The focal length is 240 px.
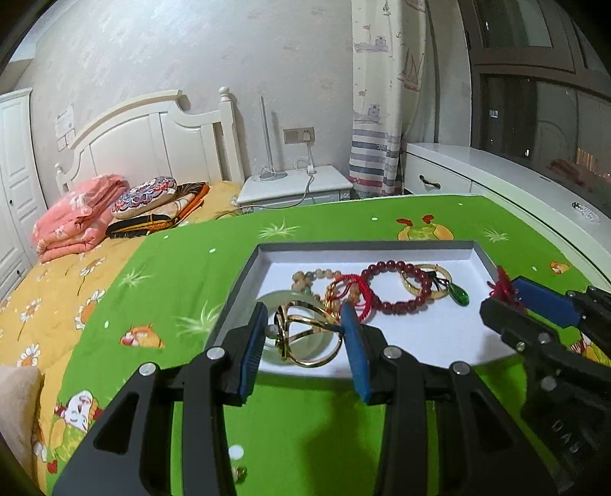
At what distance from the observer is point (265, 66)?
1.002 meters

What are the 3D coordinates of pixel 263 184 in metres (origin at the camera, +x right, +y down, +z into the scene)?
(-0.212, -0.340, 1.169)

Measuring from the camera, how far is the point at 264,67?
3.294 feet

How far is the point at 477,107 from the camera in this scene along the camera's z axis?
28.04 inches

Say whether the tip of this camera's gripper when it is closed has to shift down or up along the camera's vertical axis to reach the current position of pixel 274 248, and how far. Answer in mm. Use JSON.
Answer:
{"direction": "up", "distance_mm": 38}

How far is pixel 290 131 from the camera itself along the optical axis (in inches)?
48.61

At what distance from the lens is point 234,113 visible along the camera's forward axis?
1130 millimetres

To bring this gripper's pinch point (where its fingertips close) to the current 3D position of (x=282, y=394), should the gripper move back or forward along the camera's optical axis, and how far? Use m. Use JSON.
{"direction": "forward", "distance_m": 0.033}

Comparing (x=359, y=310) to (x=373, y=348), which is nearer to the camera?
(x=373, y=348)

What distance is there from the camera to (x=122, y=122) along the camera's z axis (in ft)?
3.181

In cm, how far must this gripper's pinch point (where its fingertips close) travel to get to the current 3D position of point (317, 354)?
8.3

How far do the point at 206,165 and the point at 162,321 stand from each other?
4.045 feet

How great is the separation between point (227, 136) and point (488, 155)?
1.288 m

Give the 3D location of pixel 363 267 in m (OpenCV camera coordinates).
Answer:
(0.072, 0.020, 0.284)

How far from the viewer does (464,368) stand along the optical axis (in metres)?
0.063

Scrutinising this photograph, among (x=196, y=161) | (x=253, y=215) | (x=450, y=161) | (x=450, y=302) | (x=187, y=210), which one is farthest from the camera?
(x=196, y=161)

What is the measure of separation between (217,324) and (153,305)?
0.138 meters

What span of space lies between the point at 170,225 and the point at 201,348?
837 millimetres

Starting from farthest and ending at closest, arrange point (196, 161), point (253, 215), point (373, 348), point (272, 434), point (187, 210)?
point (196, 161) > point (187, 210) > point (253, 215) > point (272, 434) > point (373, 348)

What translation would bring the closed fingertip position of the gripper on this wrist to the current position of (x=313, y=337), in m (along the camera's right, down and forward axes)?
(0.008, 0.041, 0.067)

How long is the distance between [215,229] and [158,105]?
119.5 centimetres

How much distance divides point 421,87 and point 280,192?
0.783 metres

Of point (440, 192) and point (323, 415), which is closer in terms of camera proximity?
point (323, 415)

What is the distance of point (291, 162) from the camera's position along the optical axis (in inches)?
52.55

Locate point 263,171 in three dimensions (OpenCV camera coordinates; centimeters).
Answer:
(-24.7, -47.0, 133.5)

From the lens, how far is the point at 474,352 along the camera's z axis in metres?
0.163

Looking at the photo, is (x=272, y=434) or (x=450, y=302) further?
(x=450, y=302)
